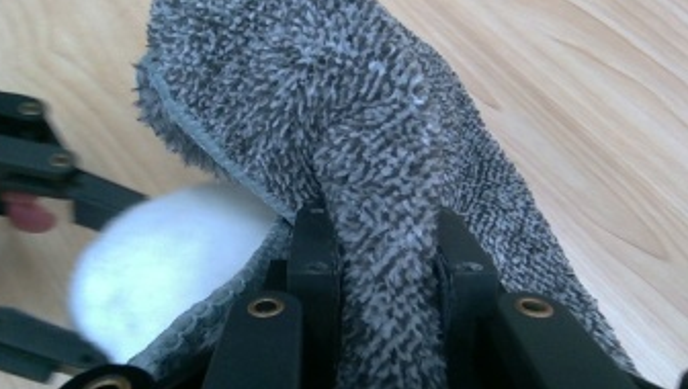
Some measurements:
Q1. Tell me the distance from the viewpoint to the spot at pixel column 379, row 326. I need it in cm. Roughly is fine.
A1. Somewhere near 7 cm.

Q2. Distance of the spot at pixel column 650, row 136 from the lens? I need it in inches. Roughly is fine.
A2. Somewhere near 8 in.

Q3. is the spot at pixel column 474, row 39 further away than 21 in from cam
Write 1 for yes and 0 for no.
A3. 0

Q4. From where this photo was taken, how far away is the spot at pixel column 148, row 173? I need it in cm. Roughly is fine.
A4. 24 cm or so.

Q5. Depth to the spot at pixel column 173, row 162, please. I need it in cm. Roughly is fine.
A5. Estimated at 24 cm.

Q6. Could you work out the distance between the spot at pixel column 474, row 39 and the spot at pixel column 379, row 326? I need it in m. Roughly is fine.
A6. It comes to 0.20 m.

